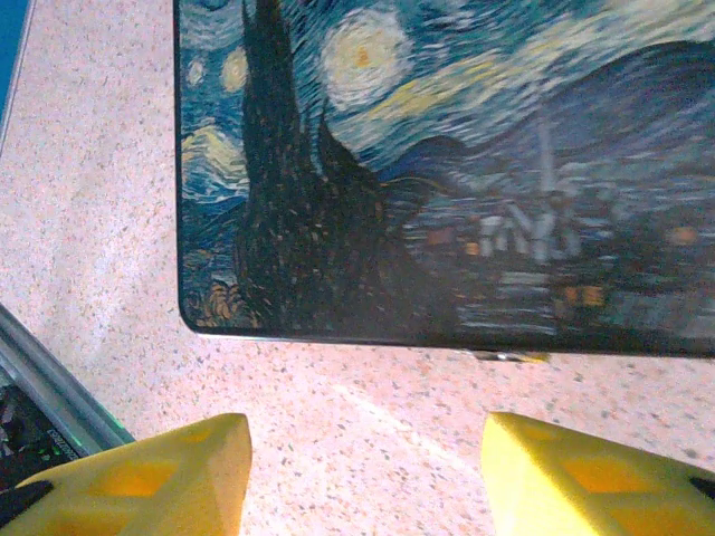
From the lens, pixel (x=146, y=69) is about 316 mm away.
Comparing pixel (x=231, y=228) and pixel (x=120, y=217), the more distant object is pixel (x=120, y=217).
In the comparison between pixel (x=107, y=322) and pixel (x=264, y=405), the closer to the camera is pixel (x=264, y=405).
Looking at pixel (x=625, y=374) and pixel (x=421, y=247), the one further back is pixel (x=625, y=374).
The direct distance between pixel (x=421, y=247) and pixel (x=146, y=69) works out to 292 mm.
